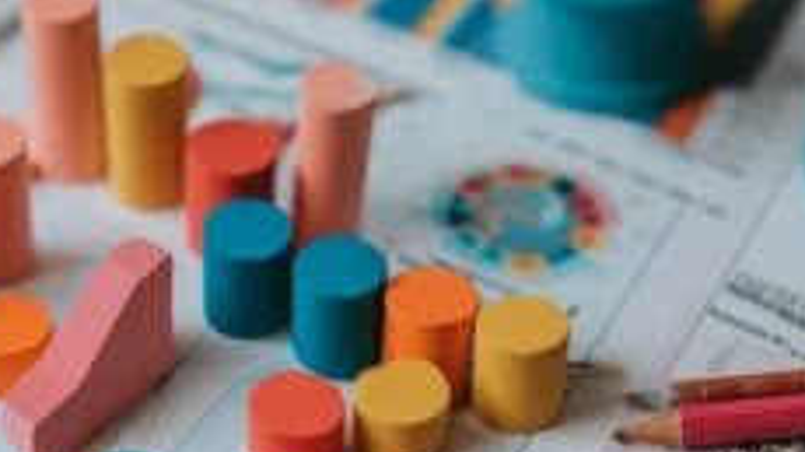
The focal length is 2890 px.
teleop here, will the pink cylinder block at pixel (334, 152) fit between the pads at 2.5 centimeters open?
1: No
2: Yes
2
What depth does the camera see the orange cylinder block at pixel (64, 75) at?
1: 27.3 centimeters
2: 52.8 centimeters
2
